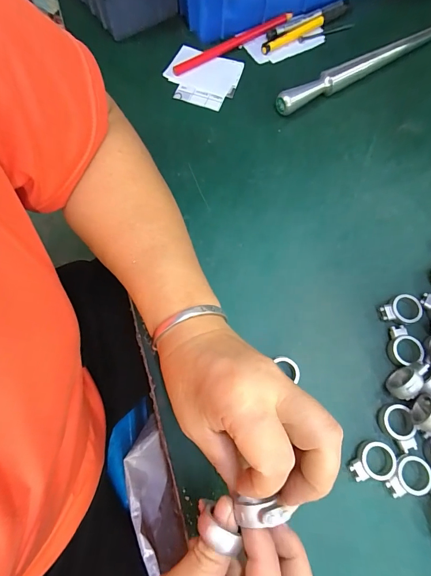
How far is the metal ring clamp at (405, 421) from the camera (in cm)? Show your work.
Edge pixels: (389, 404), (406, 453)
Real span parallel to the image plane ≈ 4.0 cm
Span in the image = √((406 - 389)² + (453 - 404)²) = 52 px
Focal length ≈ 320 px
Depth = focal length × real span / span in the image = 320 × 4.0 / 52 = 24.6 cm
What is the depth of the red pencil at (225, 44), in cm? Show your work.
Edge pixels: (173, 73), (292, 14)
Real span parallel to the image plane ≈ 15.3 cm
Span in the image = √((292 - 173)² + (73 - 14)²) = 133 px
Depth = focal length × real span / span in the image = 320 × 15.3 / 133 = 36.8 cm
